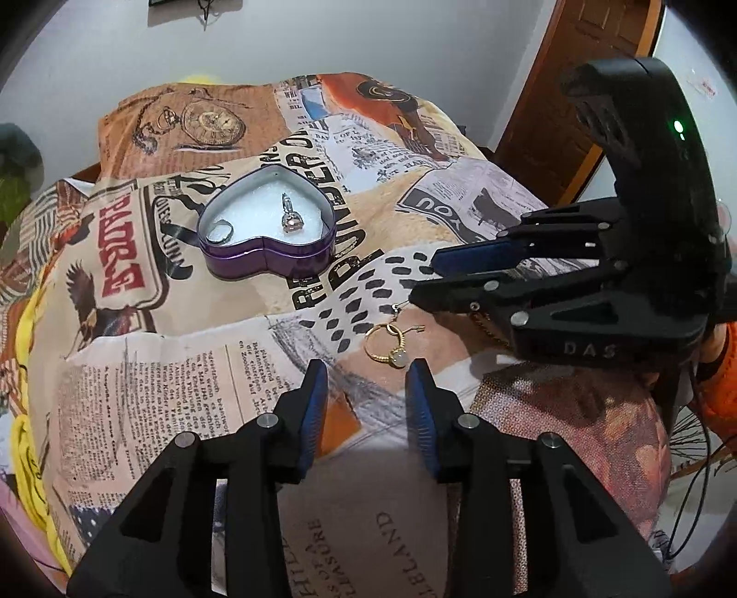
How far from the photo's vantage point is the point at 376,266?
0.175 m

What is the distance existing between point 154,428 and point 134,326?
0.231 ft

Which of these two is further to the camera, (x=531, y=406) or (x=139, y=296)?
(x=139, y=296)

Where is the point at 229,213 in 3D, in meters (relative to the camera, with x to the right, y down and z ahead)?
(-0.108, -0.064, 0.193)

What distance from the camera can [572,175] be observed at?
1365 millimetres

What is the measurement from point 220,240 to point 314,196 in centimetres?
8.0

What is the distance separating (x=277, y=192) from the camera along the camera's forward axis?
0.209m

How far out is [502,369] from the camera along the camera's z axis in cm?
12.6

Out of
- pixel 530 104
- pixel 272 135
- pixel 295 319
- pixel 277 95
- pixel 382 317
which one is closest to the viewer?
pixel 382 317

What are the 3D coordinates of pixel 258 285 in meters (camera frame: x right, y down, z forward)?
(-0.078, -0.008, 0.189)

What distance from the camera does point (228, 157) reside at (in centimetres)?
38.1

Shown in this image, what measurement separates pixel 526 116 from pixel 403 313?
2.207 m

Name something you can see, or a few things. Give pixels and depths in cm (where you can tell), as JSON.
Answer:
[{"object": "wooden door", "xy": [552, 92], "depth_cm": 123.7}, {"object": "purple heart-shaped tin", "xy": [267, 260], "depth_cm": 18.7}, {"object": "pink stone", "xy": [292, 216], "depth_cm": 19.4}, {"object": "pale stone", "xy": [398, 358], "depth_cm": 13.2}, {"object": "newspaper-print cloth", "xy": [184, 391], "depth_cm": 12.4}, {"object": "plain ring", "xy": [221, 230]}]

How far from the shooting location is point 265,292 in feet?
0.613

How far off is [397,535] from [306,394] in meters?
0.064

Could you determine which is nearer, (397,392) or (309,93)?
(397,392)

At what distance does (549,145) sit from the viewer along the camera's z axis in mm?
1439

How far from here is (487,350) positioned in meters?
0.134
